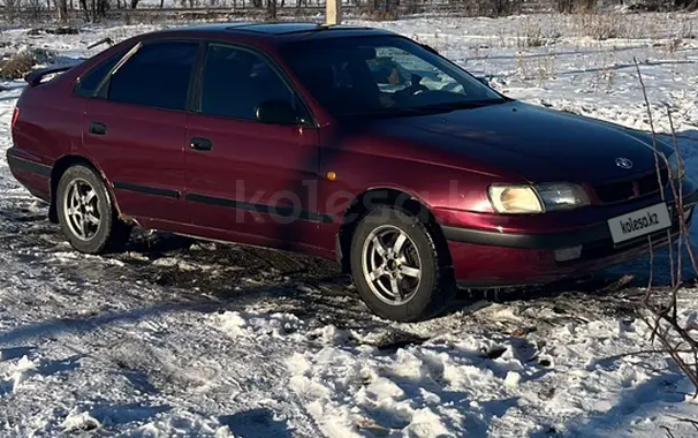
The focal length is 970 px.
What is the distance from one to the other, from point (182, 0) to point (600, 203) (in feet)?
221

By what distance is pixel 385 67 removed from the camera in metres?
5.98

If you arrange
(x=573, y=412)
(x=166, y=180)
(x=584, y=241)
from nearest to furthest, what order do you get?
(x=573, y=412) → (x=584, y=241) → (x=166, y=180)

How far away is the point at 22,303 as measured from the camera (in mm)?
5620

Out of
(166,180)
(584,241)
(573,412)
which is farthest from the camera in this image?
(166,180)

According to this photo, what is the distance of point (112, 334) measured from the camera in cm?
508

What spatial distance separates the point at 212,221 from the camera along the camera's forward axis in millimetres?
5879

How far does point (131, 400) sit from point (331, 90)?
7.34 feet

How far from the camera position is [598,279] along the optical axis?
224 inches

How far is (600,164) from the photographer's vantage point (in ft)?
16.3

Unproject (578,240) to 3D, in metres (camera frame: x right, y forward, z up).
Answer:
(1.13, 4.73, -0.10)

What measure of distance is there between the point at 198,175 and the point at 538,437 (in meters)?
2.92

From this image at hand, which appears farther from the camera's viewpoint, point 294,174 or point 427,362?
point 294,174

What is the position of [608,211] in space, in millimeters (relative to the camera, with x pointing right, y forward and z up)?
(1307, 4848, 38)

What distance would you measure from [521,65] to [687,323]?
470 inches

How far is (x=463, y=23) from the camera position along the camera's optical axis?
33273 mm

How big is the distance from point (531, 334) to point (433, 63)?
7.55 feet

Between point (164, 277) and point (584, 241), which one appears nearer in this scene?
point (584, 241)

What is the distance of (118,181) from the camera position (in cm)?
630

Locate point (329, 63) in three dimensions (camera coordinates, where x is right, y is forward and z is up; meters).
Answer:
(-0.11, 5.80, 0.93)

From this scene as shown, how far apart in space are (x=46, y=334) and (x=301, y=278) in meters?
1.62

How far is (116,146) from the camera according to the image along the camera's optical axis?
20.5ft

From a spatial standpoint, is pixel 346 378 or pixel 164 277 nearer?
pixel 346 378
